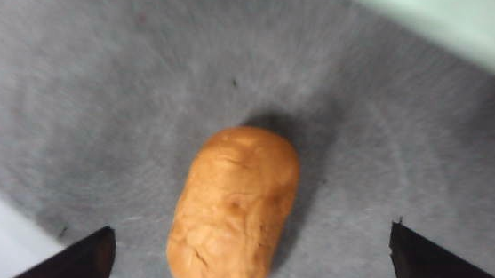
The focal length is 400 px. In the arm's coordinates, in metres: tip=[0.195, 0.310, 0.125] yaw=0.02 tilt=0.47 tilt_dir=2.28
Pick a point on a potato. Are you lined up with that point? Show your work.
Potato: at (234, 206)
Where the gripper would land: (306, 196)
Error right in the picture ≈ -0.024 m
Error up in the picture ≈ 0.001 m
Picture right, in the arm's axes = (cos(yaw), sin(yaw)) = (cos(0.02), sin(0.02)) = (1.000, 0.020)
Picture up, in the arm's axes = (-sin(yaw), cos(yaw)) = (-0.020, 1.000)
Move = error right * picture right + error up * picture up = -0.024 * (1.000, 0.020) + 0.001 * (-0.020, 1.000) = (-0.024, 0.001) m
Target = tip + move = (0.195, 0.310) + (-0.024, 0.001) = (0.171, 0.311) m
Distance to move = sqrt((-0.024)^2 + 0.001^2) = 0.024 m
Lined up (within 0.02 m)? 0.024 >= 0.02, so no
